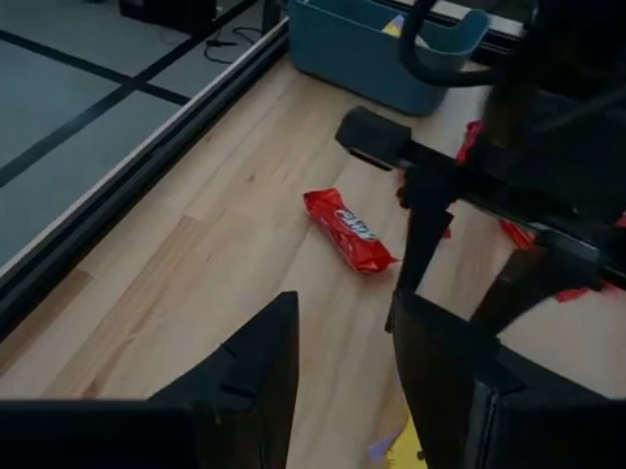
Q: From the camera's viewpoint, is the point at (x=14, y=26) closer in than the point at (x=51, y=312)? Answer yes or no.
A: No.
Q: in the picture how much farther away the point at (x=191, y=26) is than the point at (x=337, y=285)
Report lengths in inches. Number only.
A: 74.5
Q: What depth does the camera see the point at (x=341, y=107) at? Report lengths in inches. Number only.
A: 17.8
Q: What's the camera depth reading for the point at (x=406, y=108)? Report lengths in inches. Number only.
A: 17.6
